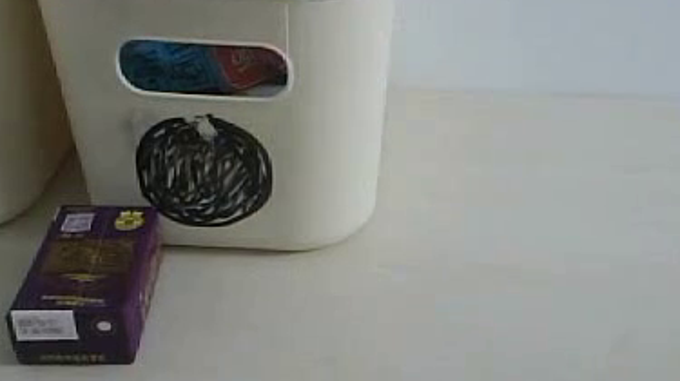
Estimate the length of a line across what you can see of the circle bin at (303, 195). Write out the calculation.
Real size ≈ 15.7 cm
Edge pixels: (69, 115), (388, 57)
Size in the image = √((388 − 69)² + (115 − 57)²) = 324 px
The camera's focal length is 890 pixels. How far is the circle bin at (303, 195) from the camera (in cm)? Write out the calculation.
Distance = focal length × real size ÷ size in the image = 890 × 15.7 ÷ 324 = 43.1 cm
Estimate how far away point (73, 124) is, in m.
0.45
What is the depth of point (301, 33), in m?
0.40
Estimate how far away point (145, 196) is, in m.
0.45
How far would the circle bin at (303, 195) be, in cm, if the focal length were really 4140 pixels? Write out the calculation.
Distance = focal length × real size ÷ size in the image = 4140 × 15.7 ÷ 324 = 200.6 cm
